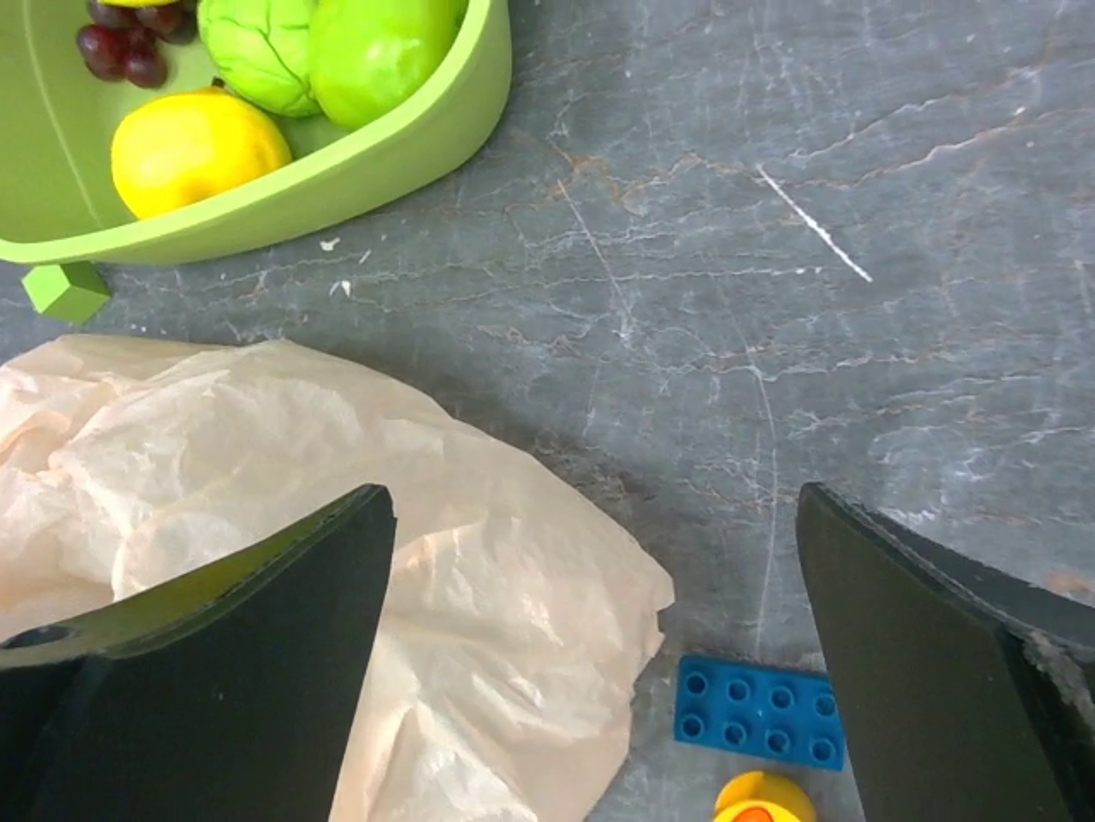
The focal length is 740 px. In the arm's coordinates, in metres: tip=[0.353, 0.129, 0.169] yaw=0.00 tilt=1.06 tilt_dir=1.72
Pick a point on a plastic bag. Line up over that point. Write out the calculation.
Plastic bag: pixel (132, 452)
Where the gripper would land: (700, 515)
Error right in the picture: about -0.173 m
Error up in the picture: about 0.019 m
Picture right, in the arm's axes = (cos(yaw), sin(yaw)) = (cos(0.00), sin(0.00)) = (1.000, 0.000)
Picture up, in the arm's axes = (-sin(yaw), cos(yaw)) = (0.000, 1.000)
Move = error right * picture right + error up * picture up = -0.173 * (1.000, 0.000) + 0.019 * (0.000, 1.000) = (-0.173, 0.019) m
Goal = tip + move = (0.353, 0.129) + (-0.173, 0.019) = (0.180, 0.148) m
Distance to move = sqrt((-0.173)^2 + 0.019^2) = 0.174 m
Lined up to begin with (within 0.02 m)? 0.174 >= 0.02, so no
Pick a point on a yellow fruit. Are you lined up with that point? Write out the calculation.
Yellow fruit: pixel (197, 141)
Where the gripper would land: (700, 515)
Error right in the picture: about -0.205 m
Error up in the picture: about 0.160 m
Picture right, in the arm's axes = (cos(yaw), sin(yaw)) = (cos(0.00), sin(0.00)) = (1.000, 0.000)
Picture up, in the arm's axes = (-sin(yaw), cos(yaw)) = (0.000, 1.000)
Move = error right * picture right + error up * picture up = -0.205 * (1.000, 0.000) + 0.160 * (0.000, 1.000) = (-0.205, 0.160) m
Goal = tip + move = (0.353, 0.129) + (-0.205, 0.160) = (0.148, 0.289) m
Distance to move = sqrt((-0.205)^2 + 0.160^2) = 0.260 m
Lined up (within 0.02 m)? 0.260 >= 0.02, so no
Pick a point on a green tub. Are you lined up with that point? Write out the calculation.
Green tub: pixel (26, 115)
Where the gripper would land: (700, 515)
Error right in the picture: about -0.326 m
Error up in the picture: about 0.199 m
Picture right, in the arm's axes = (cos(yaw), sin(yaw)) = (cos(0.00), sin(0.00)) = (1.000, 0.000)
Picture up, in the arm's axes = (-sin(yaw), cos(yaw)) = (0.000, 1.000)
Move = error right * picture right + error up * picture up = -0.326 * (1.000, 0.000) + 0.199 * (0.000, 1.000) = (-0.326, 0.199) m
Goal = tip + move = (0.353, 0.129) + (-0.326, 0.199) = (0.027, 0.328) m
Distance to move = sqrt((-0.326)^2 + 0.199^2) = 0.382 m
Lined up (within 0.02 m)? 0.382 >= 0.02, so no
